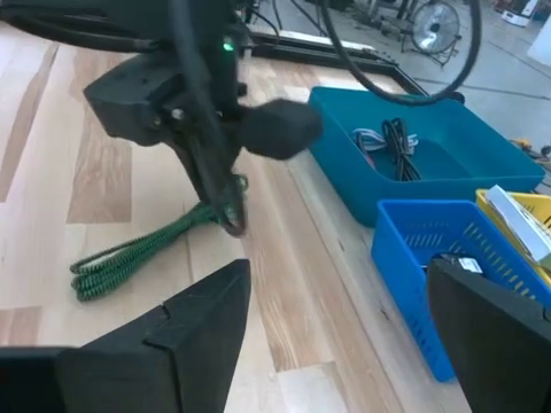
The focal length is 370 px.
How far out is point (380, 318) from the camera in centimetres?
29.6

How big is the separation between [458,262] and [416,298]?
0.068 metres

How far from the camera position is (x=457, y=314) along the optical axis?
0.280 feet

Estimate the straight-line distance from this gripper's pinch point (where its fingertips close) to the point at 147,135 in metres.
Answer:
0.170

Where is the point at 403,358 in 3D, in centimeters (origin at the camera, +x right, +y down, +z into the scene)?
(9.7, 11.5, 27.2)

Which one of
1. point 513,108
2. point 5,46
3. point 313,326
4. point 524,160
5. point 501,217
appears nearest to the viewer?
point 313,326

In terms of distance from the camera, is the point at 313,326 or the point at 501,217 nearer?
the point at 313,326

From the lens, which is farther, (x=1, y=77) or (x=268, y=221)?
(x=1, y=77)

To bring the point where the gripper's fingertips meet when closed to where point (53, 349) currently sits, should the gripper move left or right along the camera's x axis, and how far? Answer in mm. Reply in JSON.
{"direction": "left", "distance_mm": 41}

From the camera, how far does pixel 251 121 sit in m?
0.256

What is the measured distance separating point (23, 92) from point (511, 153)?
58.1 centimetres

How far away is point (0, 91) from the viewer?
1.383 feet

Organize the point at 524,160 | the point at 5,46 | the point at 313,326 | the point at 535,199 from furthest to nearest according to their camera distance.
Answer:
the point at 5,46 → the point at 524,160 → the point at 535,199 → the point at 313,326

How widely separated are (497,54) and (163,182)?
5288 mm

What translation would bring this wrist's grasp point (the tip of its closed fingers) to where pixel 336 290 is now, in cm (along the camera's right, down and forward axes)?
(3.2, 5.1, 20.1)

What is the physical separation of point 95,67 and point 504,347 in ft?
1.851

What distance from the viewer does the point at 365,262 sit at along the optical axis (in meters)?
0.340

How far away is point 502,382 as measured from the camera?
0.069 m

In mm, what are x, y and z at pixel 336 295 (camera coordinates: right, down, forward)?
(51, 74, 305)

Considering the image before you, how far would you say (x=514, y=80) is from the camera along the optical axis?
12.517ft

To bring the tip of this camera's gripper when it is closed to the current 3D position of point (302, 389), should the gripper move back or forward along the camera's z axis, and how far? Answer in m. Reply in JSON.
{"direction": "forward", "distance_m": 0.133}

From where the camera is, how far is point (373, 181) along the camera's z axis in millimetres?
343

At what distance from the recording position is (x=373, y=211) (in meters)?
0.359

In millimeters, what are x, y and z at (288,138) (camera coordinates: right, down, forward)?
(9, -45, 250)

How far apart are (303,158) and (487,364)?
38.5 cm

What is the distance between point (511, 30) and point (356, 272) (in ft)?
17.732

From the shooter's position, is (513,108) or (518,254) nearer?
(518,254)
